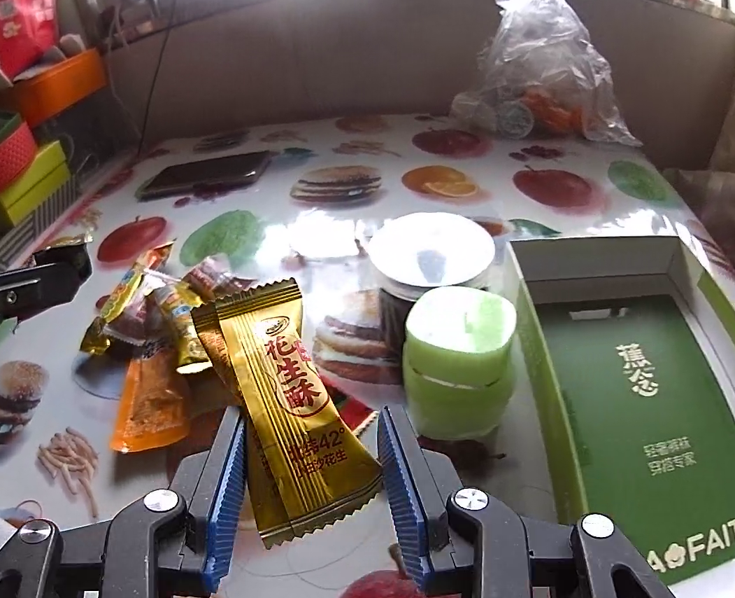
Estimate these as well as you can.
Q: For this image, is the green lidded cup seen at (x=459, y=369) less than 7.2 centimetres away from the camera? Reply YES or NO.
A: NO.
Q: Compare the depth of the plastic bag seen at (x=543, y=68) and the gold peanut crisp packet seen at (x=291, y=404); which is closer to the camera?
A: Pretty sure it's the gold peanut crisp packet.
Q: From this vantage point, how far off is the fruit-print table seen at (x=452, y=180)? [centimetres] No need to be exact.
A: Somewhere near 42 centimetres.
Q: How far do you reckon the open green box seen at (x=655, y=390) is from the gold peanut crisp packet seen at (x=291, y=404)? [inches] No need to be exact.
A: Estimated: 9 inches.
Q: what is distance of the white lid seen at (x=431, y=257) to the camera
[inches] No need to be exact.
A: The camera is 9 inches from the white lid seen at (x=431, y=257).
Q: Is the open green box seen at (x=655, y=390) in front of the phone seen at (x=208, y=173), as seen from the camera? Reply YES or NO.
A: YES.
